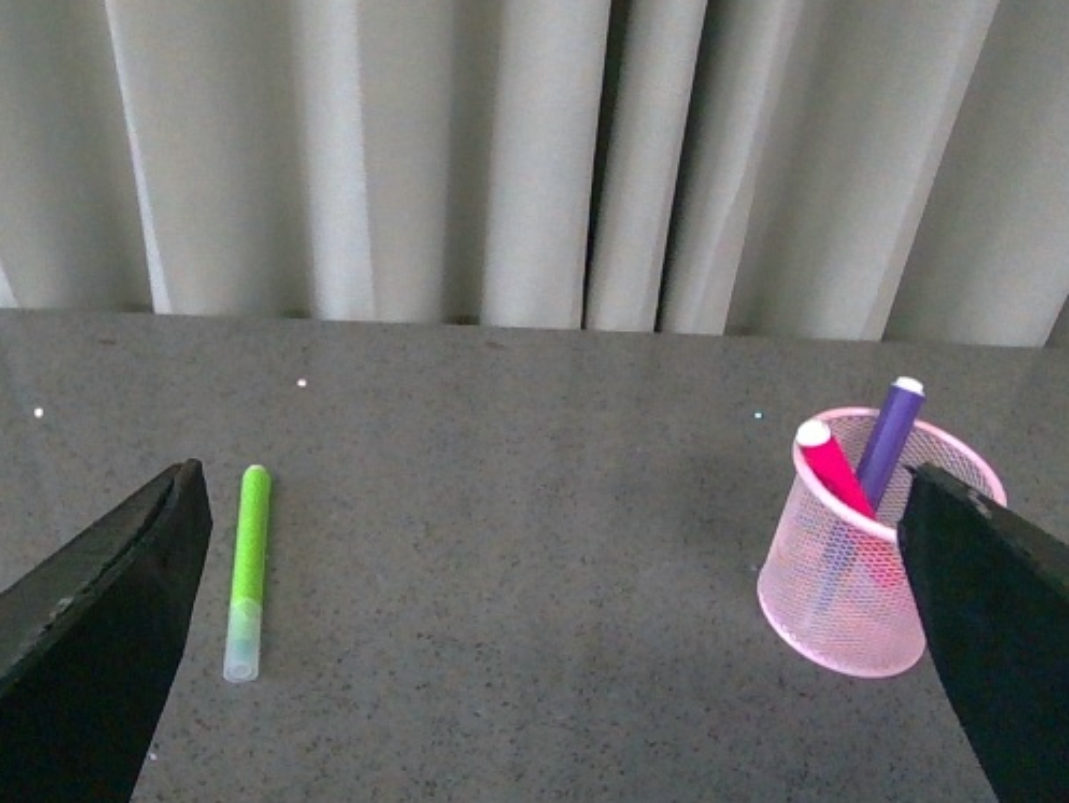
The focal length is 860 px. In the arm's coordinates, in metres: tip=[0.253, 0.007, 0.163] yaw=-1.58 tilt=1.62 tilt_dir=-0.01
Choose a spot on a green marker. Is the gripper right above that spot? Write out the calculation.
Green marker: pixel (250, 537)
Spot straight below the gripper: below the picture
Gap right in the picture: about -0.115 m
Gap up in the picture: about 0.267 m
Picture right, in the arm's axes = (cos(yaw), sin(yaw)) = (cos(-1.58), sin(-1.58)) = (-0.009, -1.000)
Picture up, in the arm's axes = (-sin(yaw), cos(yaw)) = (1.000, -0.009)
Move = gap right * picture right + gap up * picture up = -0.115 * (-0.009, -1.000) + 0.267 * (1.000, -0.009) = (0.268, 0.113) m
Target = tip + move = (0.253, 0.007) + (0.268, 0.113) = (0.521, 0.120) m
Length of the move = sqrt(0.268^2 + 0.113^2) = 0.291 m
Lined up (within 0.02 m)? 0.291 >= 0.02, so no
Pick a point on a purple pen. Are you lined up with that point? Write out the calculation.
Purple pen: pixel (906, 392)
Spot straight below the gripper: below the picture
Gap right in the picture: about 0.187 m
Gap up in the picture: about 0.237 m
Picture right, in the arm's axes = (cos(yaw), sin(yaw)) = (cos(-1.58), sin(-1.58)) = (-0.009, -1.000)
Picture up, in the arm's axes = (-sin(yaw), cos(yaw)) = (1.000, -0.009)
Move = gap right * picture right + gap up * picture up = 0.187 * (-0.009, -1.000) + 0.237 * (1.000, -0.009) = (0.235, -0.189) m
Target = tip + move = (0.253, 0.007) + (0.235, -0.189) = (0.488, -0.182) m
Length of the move = sqrt(0.235^2 + (-0.189)^2) = 0.302 m
Lined up (within 0.02 m)? 0.302 >= 0.02, so no
